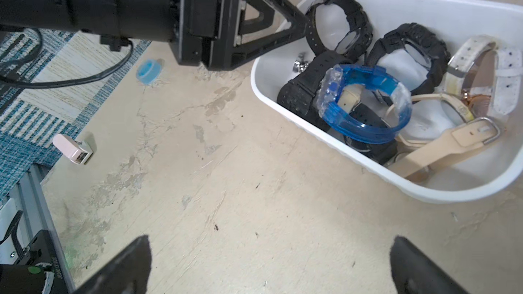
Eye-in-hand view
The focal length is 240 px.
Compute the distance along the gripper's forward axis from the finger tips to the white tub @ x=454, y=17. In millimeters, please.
Roughly 179mm ahead of the tips.

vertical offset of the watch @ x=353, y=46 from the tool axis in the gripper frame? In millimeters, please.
Move the gripper 30mm up.

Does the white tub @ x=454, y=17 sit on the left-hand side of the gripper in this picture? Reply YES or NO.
NO.

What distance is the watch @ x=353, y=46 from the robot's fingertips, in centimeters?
That's about 24.1cm.

